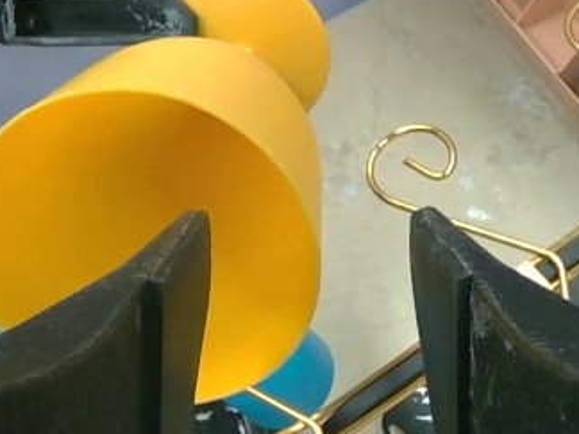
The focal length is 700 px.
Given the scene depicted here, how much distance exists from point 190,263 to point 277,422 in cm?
41.6

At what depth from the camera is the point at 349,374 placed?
659 millimetres

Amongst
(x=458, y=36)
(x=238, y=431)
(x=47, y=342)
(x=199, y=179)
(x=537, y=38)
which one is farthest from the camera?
(x=458, y=36)

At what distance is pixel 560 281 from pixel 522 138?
38.4cm

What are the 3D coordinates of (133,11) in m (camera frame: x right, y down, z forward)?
(-0.066, -0.087, 0.293)

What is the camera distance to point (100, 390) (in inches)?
2.99

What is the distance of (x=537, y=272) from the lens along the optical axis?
0.35 m

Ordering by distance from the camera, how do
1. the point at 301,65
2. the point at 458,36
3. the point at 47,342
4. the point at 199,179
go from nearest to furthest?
the point at 47,342 < the point at 199,179 < the point at 301,65 < the point at 458,36

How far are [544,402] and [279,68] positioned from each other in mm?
246

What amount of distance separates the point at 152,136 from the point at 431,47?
0.69 m

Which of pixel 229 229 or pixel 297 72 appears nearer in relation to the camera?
pixel 229 229

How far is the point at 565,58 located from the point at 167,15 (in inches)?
21.06

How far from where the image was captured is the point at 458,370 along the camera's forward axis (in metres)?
0.10

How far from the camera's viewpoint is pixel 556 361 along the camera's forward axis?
70mm

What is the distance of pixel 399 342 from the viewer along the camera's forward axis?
0.66 meters

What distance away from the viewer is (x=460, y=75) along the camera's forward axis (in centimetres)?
76.0

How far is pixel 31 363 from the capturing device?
2.84 inches

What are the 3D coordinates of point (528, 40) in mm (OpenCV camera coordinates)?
(246, -182, 700)

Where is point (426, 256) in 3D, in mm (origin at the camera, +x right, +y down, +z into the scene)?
(25, 7, 130)

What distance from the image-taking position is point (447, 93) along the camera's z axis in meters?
0.76

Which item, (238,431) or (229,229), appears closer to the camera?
(229,229)

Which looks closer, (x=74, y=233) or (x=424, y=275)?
(x=424, y=275)

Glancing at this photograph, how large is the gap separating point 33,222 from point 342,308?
1.779 feet
